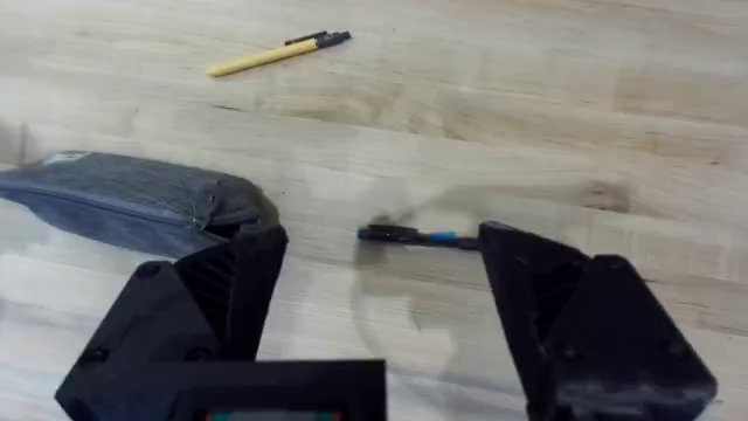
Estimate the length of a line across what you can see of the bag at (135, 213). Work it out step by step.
Actual span ≈ 8.2 cm
Opposite edges: (128, 248), (146, 159)
Apparent span = √((146 − 128)² + (248 − 159)²) = 91 px
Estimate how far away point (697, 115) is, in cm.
38.1
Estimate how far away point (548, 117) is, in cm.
39.3
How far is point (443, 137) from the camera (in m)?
0.401
